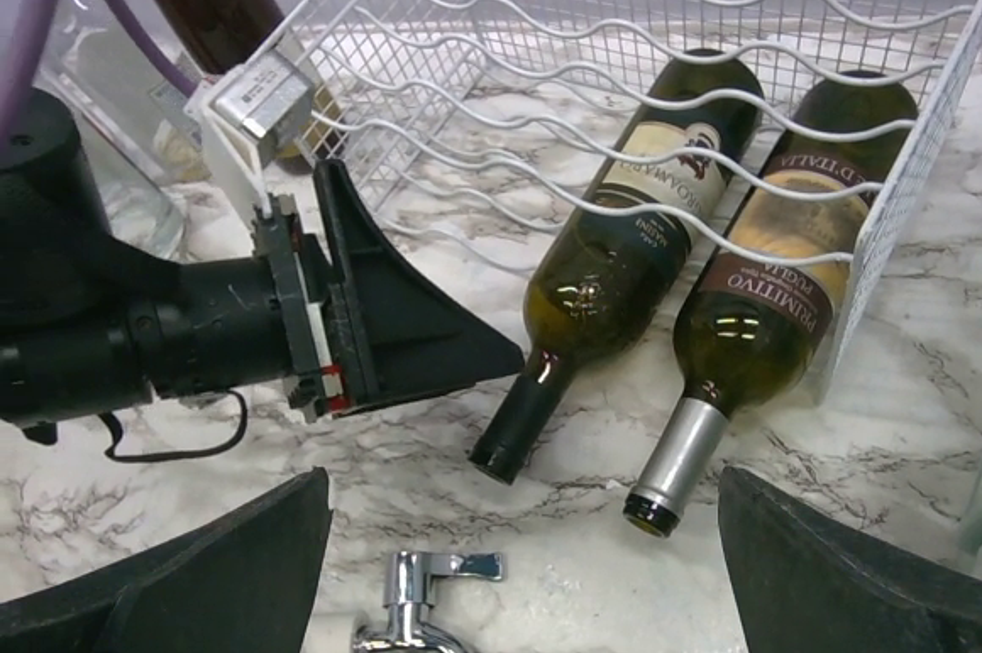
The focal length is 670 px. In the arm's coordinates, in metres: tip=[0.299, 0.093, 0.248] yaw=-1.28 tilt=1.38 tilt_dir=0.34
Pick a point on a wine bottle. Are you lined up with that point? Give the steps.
Wine bottle: at (750, 327)
Going straight down, the gripper lands at: (633, 645)
Gap right in the picture ≈ 0.076 m
Gap up in the picture ≈ 0.137 m
Picture right, in the arm's axes = (cos(yaw), sin(yaw)) = (cos(-1.28), sin(-1.28)) = (0.287, -0.958)
Picture up, in the arm's axes = (-sin(yaw), cos(yaw)) = (0.958, 0.287)
Move = gap right × picture right + gap up × picture up = 0.076 × (0.287, -0.958) + 0.137 × (0.958, 0.287) = (0.153, -0.033) m
Target = tip + move = (0.299, 0.093) + (0.153, -0.033) = (0.452, 0.060) m
Length of the move = √(0.153² + (-0.033)²) = 0.157 m
Lined up (within 0.02 m)? 0.157 ≥ 0.02, so no
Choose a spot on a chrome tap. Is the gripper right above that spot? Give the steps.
Chrome tap: at (408, 633)
Going straight down, the gripper lands at: (633, 645)
Gap right in the picture ≈ -0.117 m
Gap up in the picture ≈ 0.007 m
Picture right, in the arm's axes = (cos(yaw), sin(yaw)) = (cos(-1.28), sin(-1.28)) = (0.287, -0.958)
Picture up, in the arm's axes = (-sin(yaw), cos(yaw)) = (0.958, 0.287)
Move = gap right × picture right + gap up × picture up = -0.117 × (0.287, -0.958) + 0.007 × (0.958, 0.287) = (-0.027, 0.114) m
Target = tip + move = (0.299, 0.093) + (-0.027, 0.114) = (0.272, 0.207) m
Length of the move = √((-0.027)² + 0.114²) = 0.117 m
Lined up (within 0.02 m)? 0.117 ≥ 0.02, so no
